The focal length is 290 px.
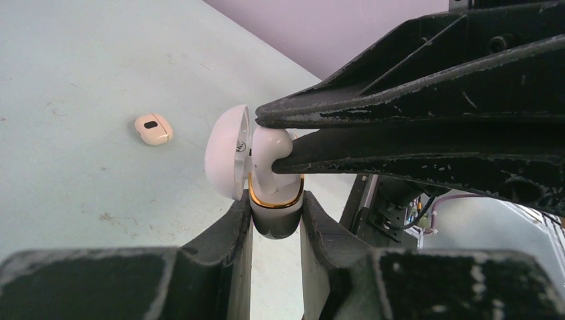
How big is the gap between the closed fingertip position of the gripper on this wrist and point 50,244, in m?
0.295

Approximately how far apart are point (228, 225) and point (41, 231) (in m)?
0.323

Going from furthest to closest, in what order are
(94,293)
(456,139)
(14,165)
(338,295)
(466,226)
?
(466,226) → (14,165) → (456,139) → (338,295) → (94,293)

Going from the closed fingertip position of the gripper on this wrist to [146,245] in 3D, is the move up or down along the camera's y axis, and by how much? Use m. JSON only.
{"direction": "down", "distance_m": 0.082}

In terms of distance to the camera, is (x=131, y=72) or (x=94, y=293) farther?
(x=131, y=72)

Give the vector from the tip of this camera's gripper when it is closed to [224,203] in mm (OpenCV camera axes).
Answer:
(-84, 44, 266)

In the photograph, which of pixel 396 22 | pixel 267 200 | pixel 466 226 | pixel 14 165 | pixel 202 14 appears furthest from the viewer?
pixel 202 14

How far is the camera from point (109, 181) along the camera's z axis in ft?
1.203

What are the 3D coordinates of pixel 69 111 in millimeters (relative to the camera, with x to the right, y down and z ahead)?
(-308, -71, 406)

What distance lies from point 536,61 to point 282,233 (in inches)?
3.76

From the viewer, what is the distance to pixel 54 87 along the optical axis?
1.378 feet

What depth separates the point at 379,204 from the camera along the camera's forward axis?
53.3 cm

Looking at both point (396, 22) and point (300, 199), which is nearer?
point (300, 199)

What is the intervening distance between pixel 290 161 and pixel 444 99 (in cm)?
5.0

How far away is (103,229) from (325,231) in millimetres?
331

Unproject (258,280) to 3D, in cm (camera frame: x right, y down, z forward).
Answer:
(-3.4, 15.3, 36.5)

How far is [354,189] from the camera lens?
56.0 cm

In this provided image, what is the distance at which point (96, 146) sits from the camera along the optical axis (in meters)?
0.389

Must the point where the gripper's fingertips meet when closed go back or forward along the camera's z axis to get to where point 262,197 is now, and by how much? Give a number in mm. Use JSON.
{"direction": "back", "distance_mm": 41}

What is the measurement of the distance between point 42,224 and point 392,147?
1.229 ft

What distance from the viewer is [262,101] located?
1.987 feet

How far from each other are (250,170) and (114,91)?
452mm

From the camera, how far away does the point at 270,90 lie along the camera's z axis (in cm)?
64.4

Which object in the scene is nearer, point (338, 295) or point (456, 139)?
point (338, 295)

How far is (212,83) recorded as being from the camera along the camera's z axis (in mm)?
578

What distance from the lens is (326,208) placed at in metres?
0.491

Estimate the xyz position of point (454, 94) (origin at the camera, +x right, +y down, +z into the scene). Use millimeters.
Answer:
(44, -17, 73)
